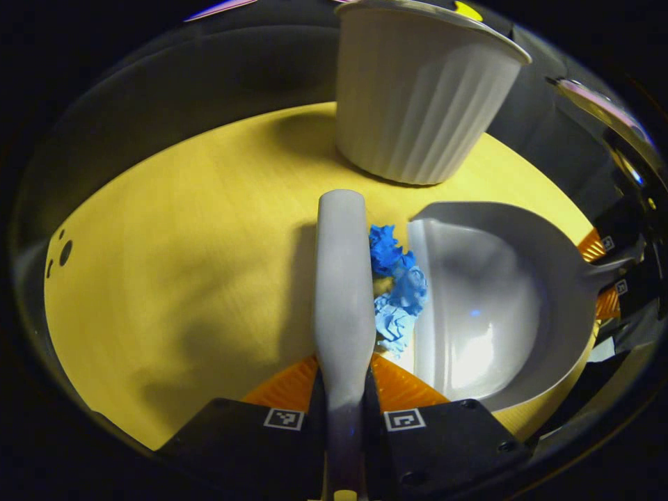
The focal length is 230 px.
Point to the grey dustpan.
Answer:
[493, 298]

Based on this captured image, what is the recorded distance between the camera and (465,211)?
188 mm

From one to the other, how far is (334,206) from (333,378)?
11.7 centimetres

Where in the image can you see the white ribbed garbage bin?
(419,90)

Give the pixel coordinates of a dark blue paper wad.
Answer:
[385, 250]

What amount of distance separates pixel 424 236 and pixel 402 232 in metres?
0.023

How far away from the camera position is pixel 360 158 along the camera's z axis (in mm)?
220

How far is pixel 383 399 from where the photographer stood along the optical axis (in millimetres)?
83

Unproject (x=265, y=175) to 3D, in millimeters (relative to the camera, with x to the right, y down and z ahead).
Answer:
(-77, -95, 227)

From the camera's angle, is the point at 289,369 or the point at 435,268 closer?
the point at 289,369

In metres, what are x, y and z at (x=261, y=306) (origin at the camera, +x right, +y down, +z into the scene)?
(-0.055, 0.048, 0.159)

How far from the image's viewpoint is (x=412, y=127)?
155mm

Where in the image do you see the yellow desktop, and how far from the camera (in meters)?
(193, 264), 0.171 meters

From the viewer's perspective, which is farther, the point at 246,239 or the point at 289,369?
the point at 246,239

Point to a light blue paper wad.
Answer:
(396, 316)

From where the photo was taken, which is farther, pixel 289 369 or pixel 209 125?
pixel 209 125

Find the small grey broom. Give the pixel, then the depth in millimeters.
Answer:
[343,292], 117 millimeters

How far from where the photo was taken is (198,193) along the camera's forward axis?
0.210 m

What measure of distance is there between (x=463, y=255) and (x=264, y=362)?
0.203m

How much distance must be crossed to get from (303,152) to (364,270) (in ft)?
0.655

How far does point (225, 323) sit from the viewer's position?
15.0 centimetres

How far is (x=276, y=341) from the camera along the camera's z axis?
5.77 inches

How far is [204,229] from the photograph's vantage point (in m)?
0.190
